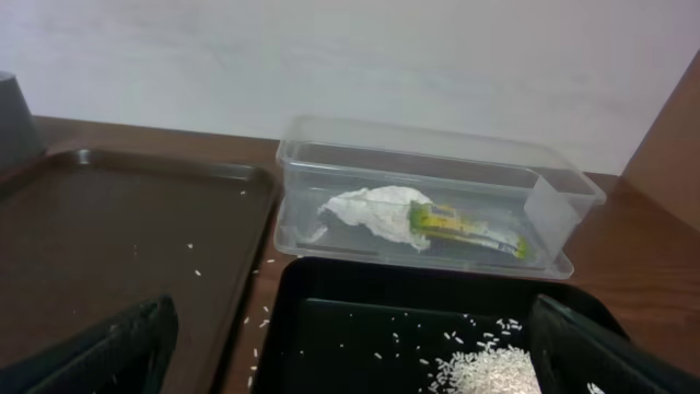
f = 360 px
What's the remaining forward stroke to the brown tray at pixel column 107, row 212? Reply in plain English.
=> The axial distance from the jaws to the brown tray at pixel column 107, row 212 is 27 cm.
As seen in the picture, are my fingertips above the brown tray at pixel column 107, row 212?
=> Nope.
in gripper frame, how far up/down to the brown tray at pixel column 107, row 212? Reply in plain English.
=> The up/down offset of the brown tray at pixel column 107, row 212 from the tool axis, in the tool frame, is 11 cm down.
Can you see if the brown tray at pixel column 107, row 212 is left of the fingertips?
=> yep
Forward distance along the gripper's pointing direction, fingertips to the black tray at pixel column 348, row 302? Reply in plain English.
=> Looking down the gripper's axis, the fingertips are behind the black tray at pixel column 348, row 302 by 17 cm.
